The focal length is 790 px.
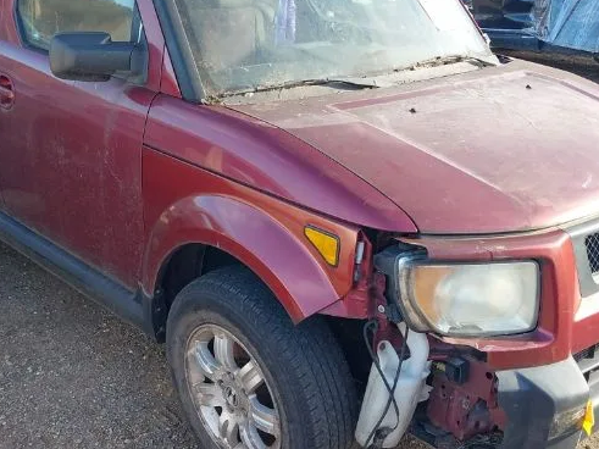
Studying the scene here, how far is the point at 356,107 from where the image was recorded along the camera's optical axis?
275cm

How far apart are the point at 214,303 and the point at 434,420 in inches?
30.9

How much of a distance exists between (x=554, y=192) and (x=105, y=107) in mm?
1664

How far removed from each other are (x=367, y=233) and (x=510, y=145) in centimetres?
66

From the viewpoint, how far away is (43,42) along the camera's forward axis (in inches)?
133

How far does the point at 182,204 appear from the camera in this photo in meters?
2.72

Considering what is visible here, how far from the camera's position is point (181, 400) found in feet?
9.83

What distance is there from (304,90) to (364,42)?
0.50 meters

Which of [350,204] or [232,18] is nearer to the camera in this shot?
[350,204]

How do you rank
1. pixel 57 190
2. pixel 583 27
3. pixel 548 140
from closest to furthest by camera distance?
pixel 548 140 < pixel 57 190 < pixel 583 27

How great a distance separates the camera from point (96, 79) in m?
2.88

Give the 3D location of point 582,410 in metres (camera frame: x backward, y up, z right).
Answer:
(-2.27, -0.52, 0.79)

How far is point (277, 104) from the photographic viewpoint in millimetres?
2733

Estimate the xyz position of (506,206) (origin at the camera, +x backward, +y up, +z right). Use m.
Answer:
(-2.26, 0.05, 0.59)

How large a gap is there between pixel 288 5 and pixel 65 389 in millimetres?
1887

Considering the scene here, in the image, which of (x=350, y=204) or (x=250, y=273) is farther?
(x=250, y=273)

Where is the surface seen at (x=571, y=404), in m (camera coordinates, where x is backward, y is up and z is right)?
(-2.22, -0.49, 0.74)

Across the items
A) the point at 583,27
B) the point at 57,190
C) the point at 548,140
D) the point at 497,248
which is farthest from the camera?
the point at 583,27

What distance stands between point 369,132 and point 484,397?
877 mm

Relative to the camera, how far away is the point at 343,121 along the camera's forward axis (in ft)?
8.56

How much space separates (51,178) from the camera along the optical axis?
341 cm

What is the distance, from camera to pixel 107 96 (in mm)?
2984

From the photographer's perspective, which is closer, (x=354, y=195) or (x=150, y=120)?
(x=354, y=195)
